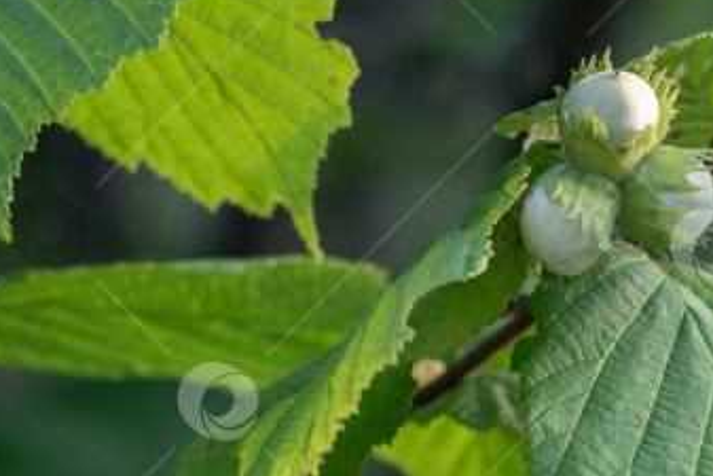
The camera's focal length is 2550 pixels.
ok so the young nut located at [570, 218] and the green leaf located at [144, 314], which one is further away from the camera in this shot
green leaf
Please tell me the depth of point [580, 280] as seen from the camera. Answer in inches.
16.0
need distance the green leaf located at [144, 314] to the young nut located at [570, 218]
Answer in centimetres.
14.5
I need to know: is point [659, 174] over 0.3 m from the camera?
yes
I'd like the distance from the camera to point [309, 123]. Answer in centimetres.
47.9
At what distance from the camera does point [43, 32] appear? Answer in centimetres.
40.2
